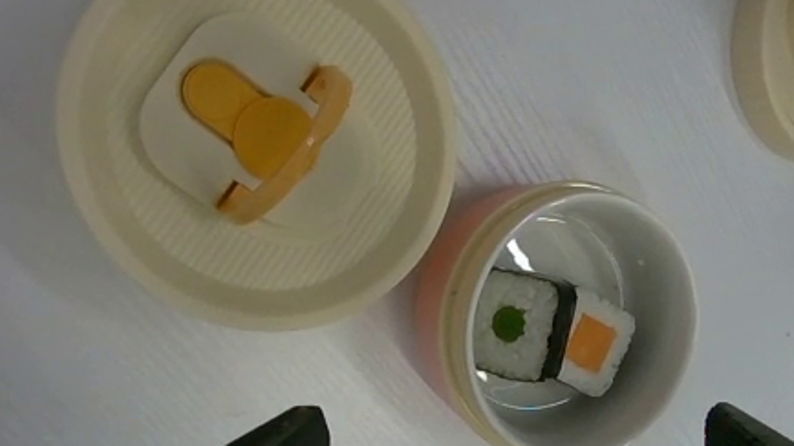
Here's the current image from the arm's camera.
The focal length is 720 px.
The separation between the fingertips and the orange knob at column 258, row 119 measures 12.1 centimetres.
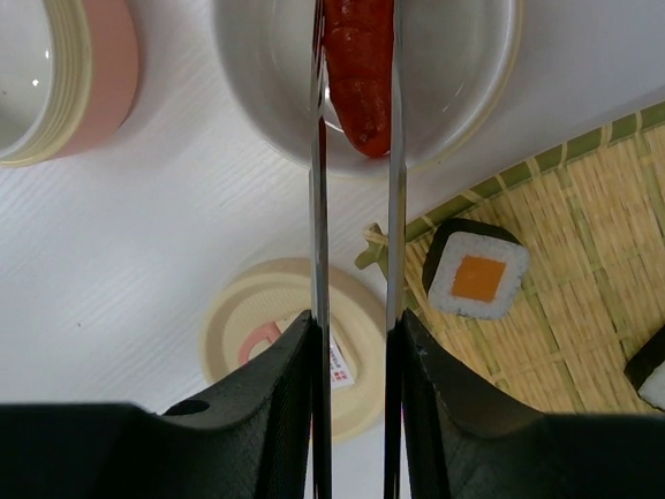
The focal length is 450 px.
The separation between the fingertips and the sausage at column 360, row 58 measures 8.5 centimetres.
